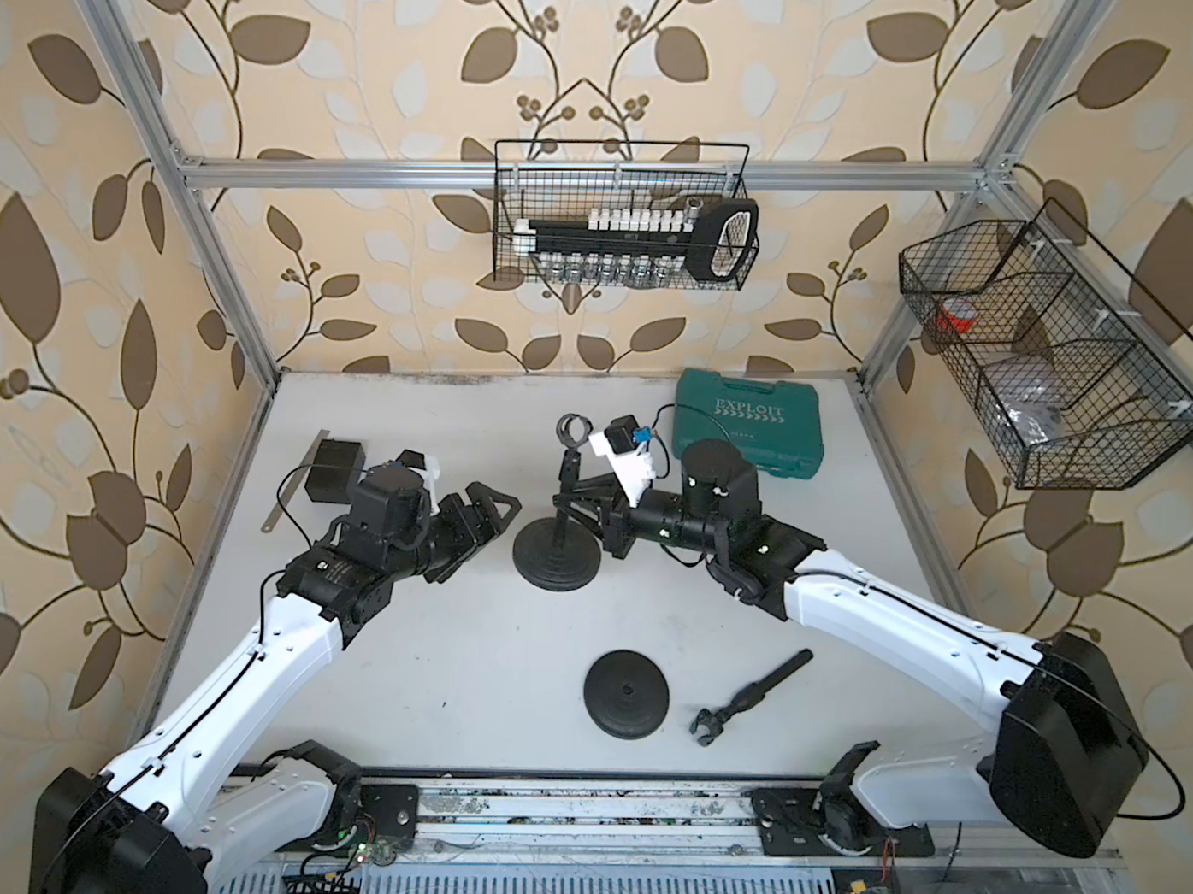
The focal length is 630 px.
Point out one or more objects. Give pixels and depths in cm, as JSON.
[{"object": "socket set rail black", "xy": [608, 245], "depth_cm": 86.0}, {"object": "small black box", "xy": [334, 460], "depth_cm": 106.1}]
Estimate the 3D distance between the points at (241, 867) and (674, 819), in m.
0.489
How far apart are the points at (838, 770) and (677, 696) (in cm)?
21.5
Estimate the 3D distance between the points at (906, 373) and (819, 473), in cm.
30.3
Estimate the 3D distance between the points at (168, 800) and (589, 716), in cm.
54.3
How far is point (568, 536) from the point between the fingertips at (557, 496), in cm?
7.1
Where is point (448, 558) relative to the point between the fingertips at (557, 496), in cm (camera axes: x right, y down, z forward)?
-12.0, 6.2, -6.2
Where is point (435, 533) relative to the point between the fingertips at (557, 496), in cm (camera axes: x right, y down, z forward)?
-13.2, 3.3, -7.4
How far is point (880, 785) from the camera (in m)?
0.609
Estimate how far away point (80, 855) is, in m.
0.425
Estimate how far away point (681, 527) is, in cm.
66.1
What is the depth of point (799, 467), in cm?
104.5
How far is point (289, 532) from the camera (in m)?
0.651
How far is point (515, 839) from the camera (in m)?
0.743
